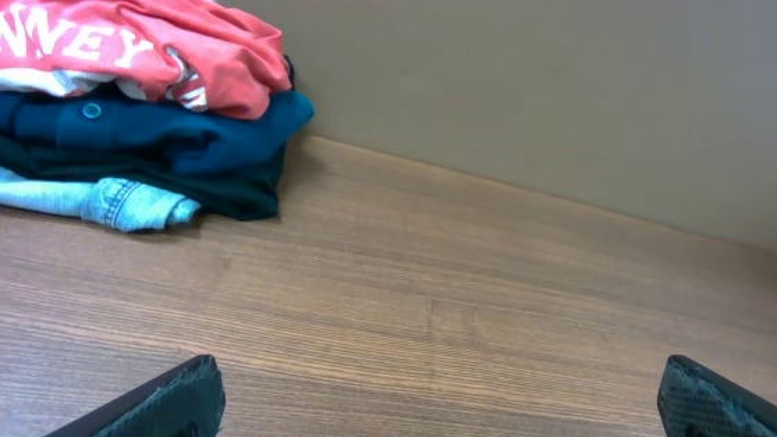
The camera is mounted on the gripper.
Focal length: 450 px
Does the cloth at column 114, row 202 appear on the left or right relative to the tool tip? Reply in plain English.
Aligning the TCP with the cloth at column 114, row 202 requires a shift to the left.
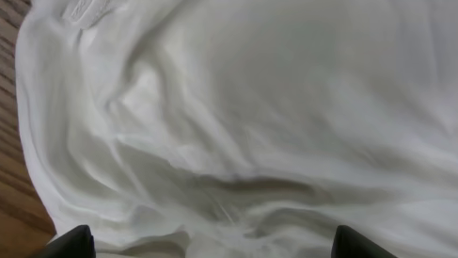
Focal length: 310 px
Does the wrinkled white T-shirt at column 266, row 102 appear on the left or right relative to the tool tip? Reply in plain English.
Aligning the TCP with the wrinkled white T-shirt at column 266, row 102 requires a shift to the right.
